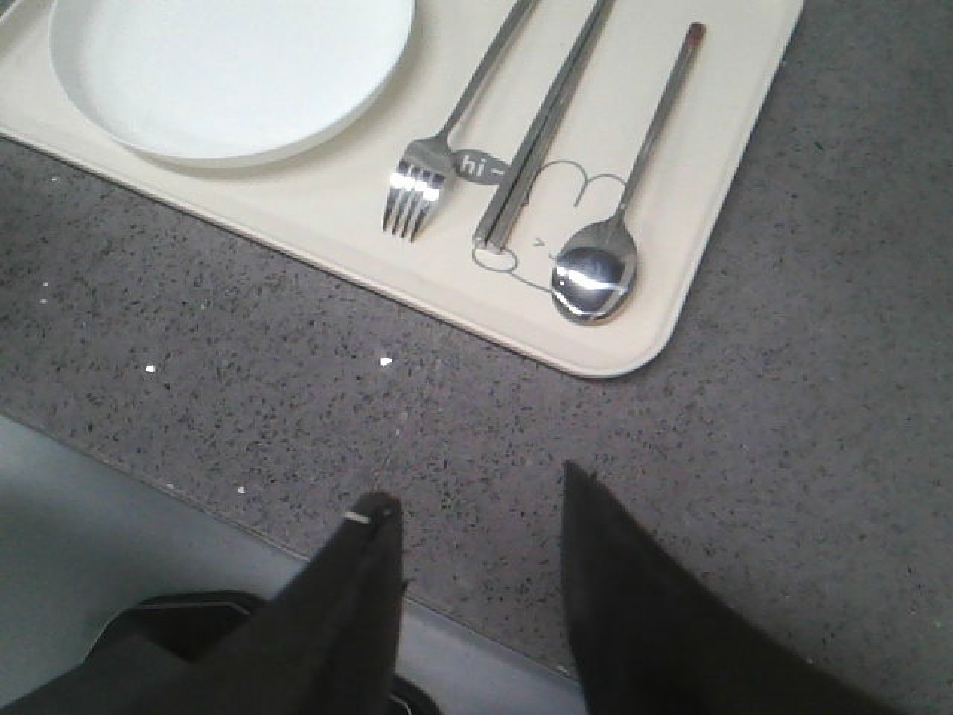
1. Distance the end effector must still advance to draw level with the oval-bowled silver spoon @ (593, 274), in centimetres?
21.8cm
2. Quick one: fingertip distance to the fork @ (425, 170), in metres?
0.260m
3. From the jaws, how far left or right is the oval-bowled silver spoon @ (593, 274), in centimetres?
4.9cm to the right
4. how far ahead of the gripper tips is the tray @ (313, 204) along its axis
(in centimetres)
25.4cm
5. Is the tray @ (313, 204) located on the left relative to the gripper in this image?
yes
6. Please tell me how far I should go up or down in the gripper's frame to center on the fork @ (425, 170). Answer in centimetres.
2.4cm up
